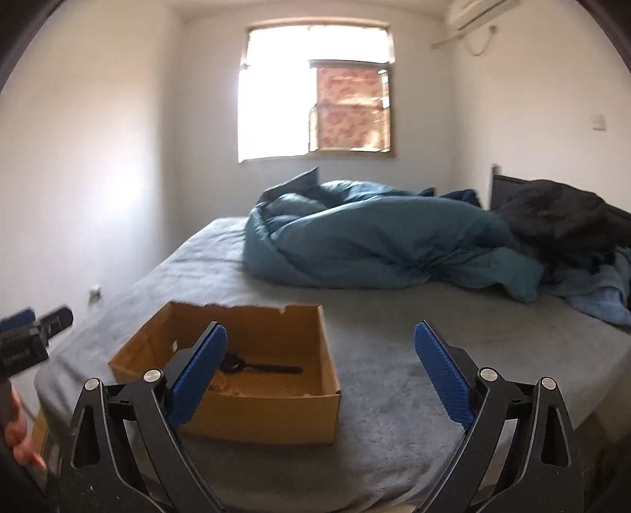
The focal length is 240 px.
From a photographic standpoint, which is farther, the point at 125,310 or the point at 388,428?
the point at 125,310

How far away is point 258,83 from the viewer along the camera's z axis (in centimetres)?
175.0

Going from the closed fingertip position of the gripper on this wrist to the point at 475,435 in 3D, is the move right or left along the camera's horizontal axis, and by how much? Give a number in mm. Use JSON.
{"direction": "right", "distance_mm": 40}

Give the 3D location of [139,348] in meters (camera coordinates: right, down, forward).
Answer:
(-0.286, 0.139, 0.282)

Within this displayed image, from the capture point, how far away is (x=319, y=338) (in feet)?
1.313

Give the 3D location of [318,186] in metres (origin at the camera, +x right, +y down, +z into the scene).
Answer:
(-0.022, -0.361, 1.163)

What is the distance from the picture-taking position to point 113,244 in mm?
1177

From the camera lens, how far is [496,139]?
131.7 centimetres

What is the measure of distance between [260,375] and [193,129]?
7.488 ft

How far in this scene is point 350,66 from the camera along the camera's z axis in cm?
172.6

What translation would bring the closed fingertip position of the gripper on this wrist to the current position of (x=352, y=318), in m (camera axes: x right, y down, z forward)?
(0.074, 0.110, 0.468)

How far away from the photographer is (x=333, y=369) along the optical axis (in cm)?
26.1

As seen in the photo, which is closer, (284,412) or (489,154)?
(284,412)

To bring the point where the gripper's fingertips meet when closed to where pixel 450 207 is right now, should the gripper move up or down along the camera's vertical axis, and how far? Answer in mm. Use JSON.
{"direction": "up", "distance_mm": 210}

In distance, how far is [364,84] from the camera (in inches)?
70.97

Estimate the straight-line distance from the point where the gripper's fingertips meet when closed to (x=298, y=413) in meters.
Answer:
0.166

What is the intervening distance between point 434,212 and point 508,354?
0.479 meters

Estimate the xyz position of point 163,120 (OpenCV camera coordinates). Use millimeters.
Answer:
(-1424, -1247, 1565)

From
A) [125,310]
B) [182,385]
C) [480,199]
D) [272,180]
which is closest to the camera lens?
[182,385]

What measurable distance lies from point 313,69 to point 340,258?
200.8 centimetres

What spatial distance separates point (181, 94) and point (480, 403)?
267.5cm

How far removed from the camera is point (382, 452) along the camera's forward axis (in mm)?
231

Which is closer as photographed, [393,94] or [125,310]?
[125,310]

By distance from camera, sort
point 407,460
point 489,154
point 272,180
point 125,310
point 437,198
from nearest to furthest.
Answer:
point 407,460
point 125,310
point 437,198
point 489,154
point 272,180

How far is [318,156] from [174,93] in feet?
5.280

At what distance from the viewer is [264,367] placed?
40.7cm

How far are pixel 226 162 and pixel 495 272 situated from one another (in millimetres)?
2136
